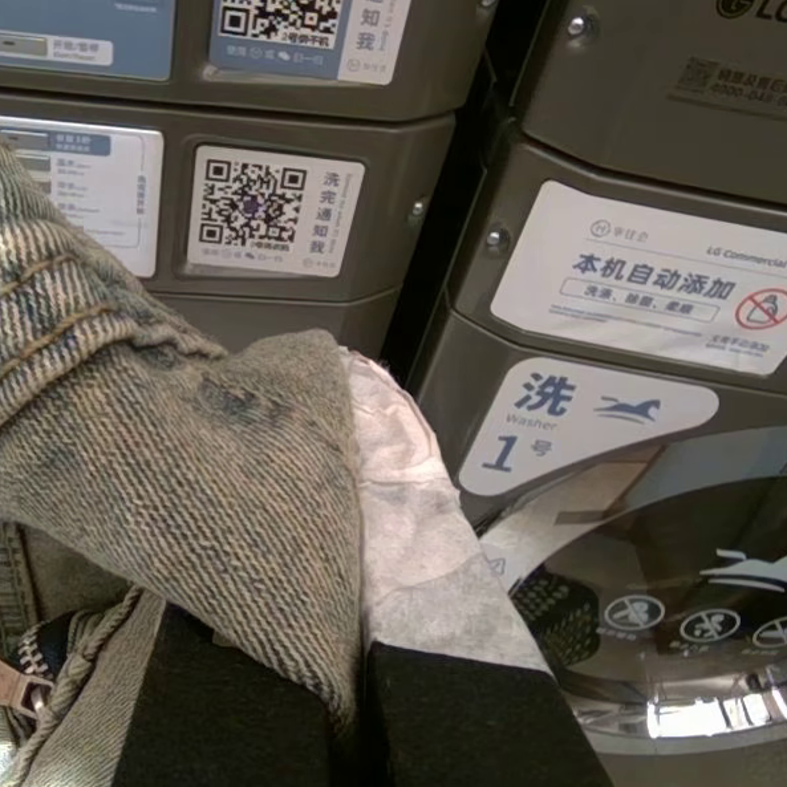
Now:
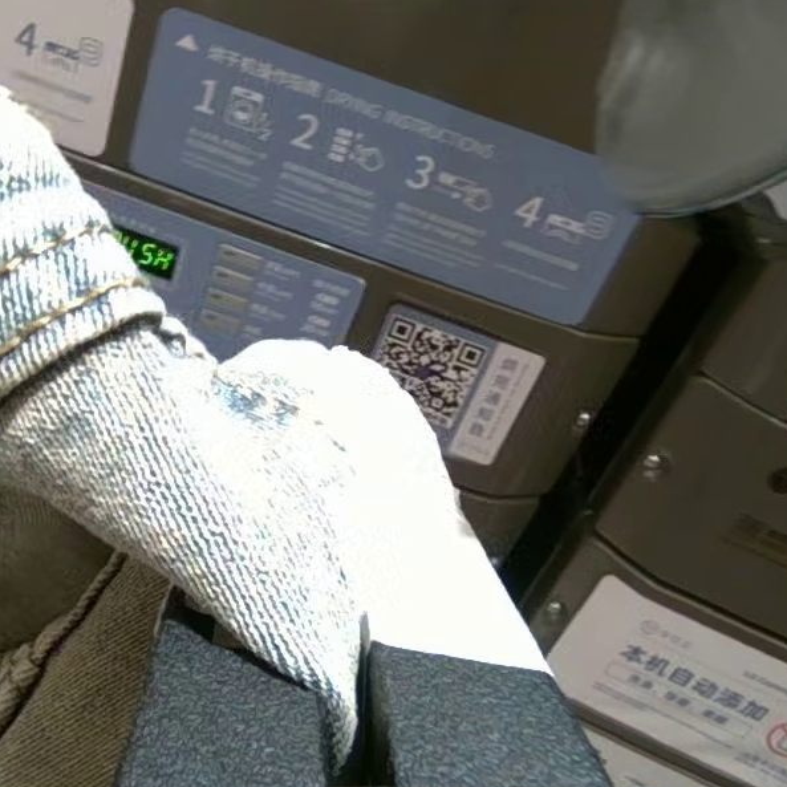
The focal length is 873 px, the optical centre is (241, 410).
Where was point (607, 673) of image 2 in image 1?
[562, 292]
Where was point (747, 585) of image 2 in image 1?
[702, 147]
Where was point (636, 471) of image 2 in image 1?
[560, 45]
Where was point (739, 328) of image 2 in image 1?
out of view
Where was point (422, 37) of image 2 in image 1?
out of view
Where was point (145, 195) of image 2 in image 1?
out of view
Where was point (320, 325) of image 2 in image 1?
out of view
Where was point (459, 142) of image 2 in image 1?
out of view
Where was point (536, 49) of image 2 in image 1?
out of view
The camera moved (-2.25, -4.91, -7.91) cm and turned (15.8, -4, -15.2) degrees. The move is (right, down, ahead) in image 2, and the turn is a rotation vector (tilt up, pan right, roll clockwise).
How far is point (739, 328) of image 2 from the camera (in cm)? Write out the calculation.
Same point in image 1: out of view, so can't triangulate
Estimated depth ≈ 49.5 cm
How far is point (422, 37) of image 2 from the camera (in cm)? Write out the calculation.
Same point in image 1: out of view, so can't triangulate
Estimated depth ≈ 45.3 cm
